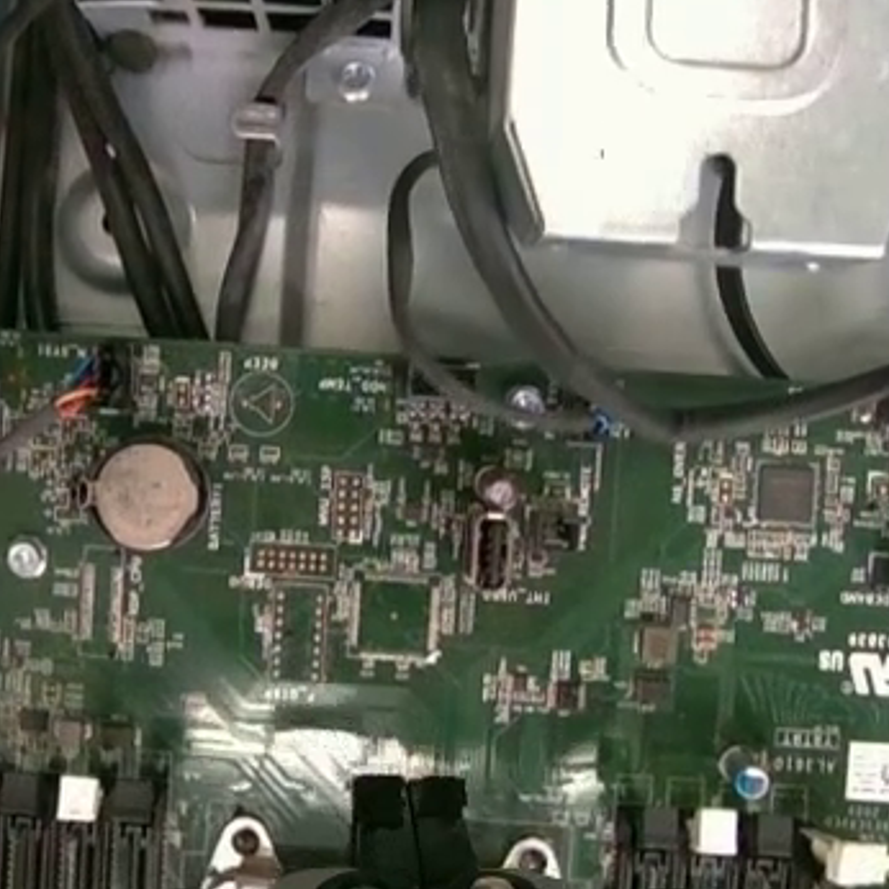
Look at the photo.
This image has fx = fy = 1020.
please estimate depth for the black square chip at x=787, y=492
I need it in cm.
19.6
